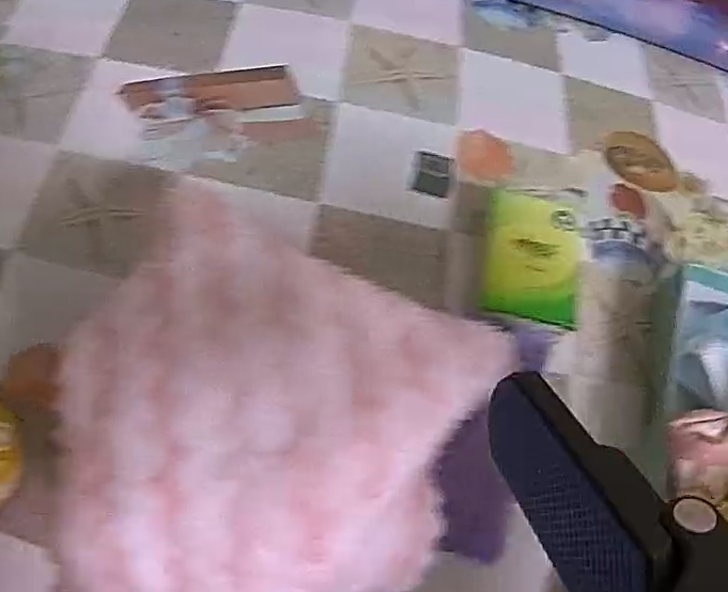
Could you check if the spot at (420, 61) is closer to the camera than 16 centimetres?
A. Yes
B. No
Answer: B
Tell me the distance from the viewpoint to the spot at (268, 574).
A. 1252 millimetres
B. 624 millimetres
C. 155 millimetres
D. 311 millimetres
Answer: C
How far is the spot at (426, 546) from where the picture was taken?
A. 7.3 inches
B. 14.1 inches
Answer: A
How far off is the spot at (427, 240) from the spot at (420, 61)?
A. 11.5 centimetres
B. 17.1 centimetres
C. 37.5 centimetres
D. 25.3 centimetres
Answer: A
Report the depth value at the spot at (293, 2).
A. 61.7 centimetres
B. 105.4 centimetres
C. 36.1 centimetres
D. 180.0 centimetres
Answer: C
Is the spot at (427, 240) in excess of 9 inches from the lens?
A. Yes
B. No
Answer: A
